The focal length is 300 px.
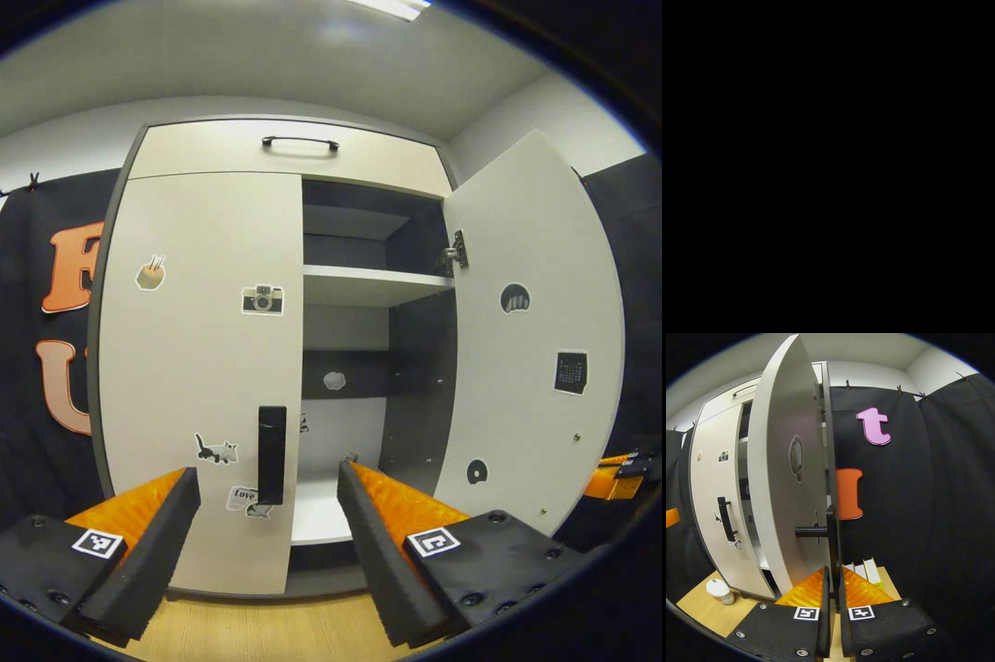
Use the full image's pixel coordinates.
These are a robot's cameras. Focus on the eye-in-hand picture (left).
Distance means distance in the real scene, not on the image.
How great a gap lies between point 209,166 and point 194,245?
0.507 ft

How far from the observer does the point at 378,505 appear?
10.6 centimetres

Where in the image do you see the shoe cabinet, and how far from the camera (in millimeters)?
[285, 147], 370 millimeters

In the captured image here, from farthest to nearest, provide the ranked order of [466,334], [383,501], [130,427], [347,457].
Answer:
1. [347,457]
2. [466,334]
3. [130,427]
4. [383,501]

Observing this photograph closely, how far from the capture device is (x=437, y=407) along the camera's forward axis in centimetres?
47.7

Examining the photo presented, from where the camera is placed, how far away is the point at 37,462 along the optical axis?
0.50m

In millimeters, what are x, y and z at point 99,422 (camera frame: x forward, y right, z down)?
(274, -290, 138)

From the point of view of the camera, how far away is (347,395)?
666mm

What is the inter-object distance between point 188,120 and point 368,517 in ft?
2.00

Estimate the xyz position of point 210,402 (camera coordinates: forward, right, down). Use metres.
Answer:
(0.313, -0.138, 0.097)

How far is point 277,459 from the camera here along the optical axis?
11.65 inches

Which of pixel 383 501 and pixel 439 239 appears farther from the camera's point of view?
pixel 439 239

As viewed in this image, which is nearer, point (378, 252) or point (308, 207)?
point (308, 207)

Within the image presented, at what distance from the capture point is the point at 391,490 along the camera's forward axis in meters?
0.12

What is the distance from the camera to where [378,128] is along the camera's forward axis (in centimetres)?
42.8

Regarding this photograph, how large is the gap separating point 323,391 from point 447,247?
1.399 ft

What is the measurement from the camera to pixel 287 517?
329mm

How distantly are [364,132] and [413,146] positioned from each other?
0.10 meters
